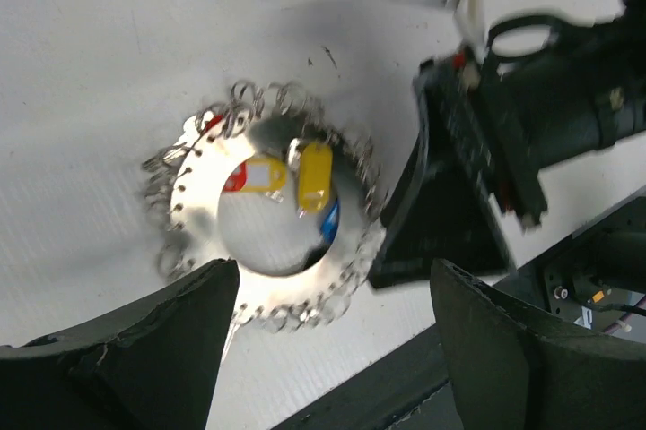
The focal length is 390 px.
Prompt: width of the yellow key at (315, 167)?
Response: 2.3cm.

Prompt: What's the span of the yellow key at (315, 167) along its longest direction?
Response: 5.1cm.

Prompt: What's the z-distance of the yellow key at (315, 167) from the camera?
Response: 27.5cm.

